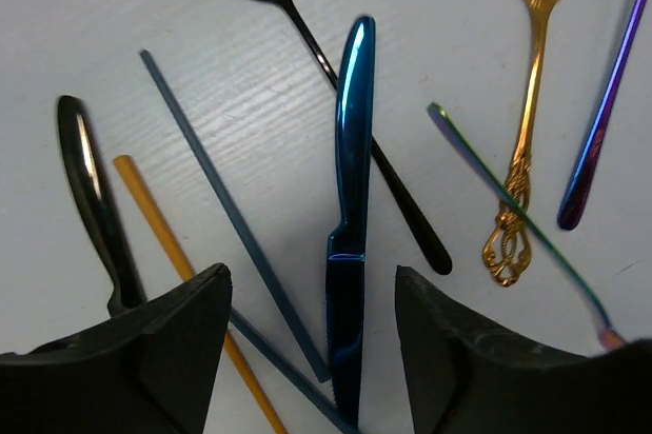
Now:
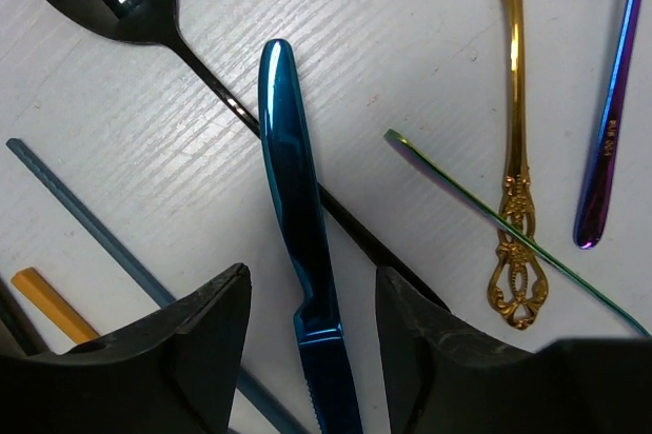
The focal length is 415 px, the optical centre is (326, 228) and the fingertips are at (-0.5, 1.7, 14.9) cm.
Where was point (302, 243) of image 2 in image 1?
[348, 182]
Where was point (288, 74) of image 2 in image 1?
[368, 45]
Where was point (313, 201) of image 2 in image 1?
[365, 150]
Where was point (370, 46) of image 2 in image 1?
[429, 39]
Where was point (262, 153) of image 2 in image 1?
[335, 103]
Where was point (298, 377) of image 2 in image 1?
[319, 288]
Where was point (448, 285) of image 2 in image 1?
[453, 239]
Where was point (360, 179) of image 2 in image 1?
[403, 138]
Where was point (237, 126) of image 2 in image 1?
[317, 78]
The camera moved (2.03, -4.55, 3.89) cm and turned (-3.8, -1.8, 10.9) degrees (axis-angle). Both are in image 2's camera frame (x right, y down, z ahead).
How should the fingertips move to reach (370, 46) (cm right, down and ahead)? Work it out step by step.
In image 1: (429, 39)
Lens distortion: small
Without the rotation = (429, 39) rotated by (3.8, 1.8, -10.9) degrees = (405, -15)
Shift in y = -15 - 46 = -61 px
Pixels from centre = -15 - 228 = -243 px
Depth = (focal length * move down - pixels from centre * move ahead) / shift = (415 * (-4.55) - (-243) * 3.89) / (-61) = (-1888.25 - (-945.27)) / (-61) = -942.98 / (-61) = 15.5 cm
Right of the camera = (x - centre x) * depth / focal length = (370 - 326) * 15.5 / 415 = 1.6 cm
Down from the camera = (y - centre y) * depth / focal length = (46 - 228) * 15.5 / 415 = -6.8 cm
From the fingertips = (right, down, depth) - fingertips = (1.6, -6.8, 15.5) - (-0.5, 1.7, 14.9) = (2.1, -8.5, 0.6) cm
Between the fingers? no
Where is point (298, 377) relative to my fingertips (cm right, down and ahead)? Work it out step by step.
In image 1: (319, 288)
Lens distortion: small
Without the rotation = (319, 288) rotated by (3.8, 1.8, -10.9) degrees = (341, 259)
Shift in y = 259 - 377 = -118 px
Pixels from centre = 259 - 228 = 31 px
Depth = (focal length * move down - pixels from centre * move ahead) / shift = (415 * (-4.55) - 31 * 3.89) / (-118) = (-1888.25 - 120.59) / (-118) = -2008.84 / (-118) = 17.0 cm
Right of the camera = (x - centre x) * depth / focal length = (298 - 326) * 17.0 / 415 = -1.1 cm
Down from the camera = (y - centre y) * depth / focal length = (377 - 228) * 17.0 / 415 = 6.1 cm
From the fingertips = (right, down, depth) - fingertips = (-1.1, 6.1, 17.0) - (-0.5, 1.7, 14.9) = (-0.6, 4.4, 2.1) cm
Between the fingers? no
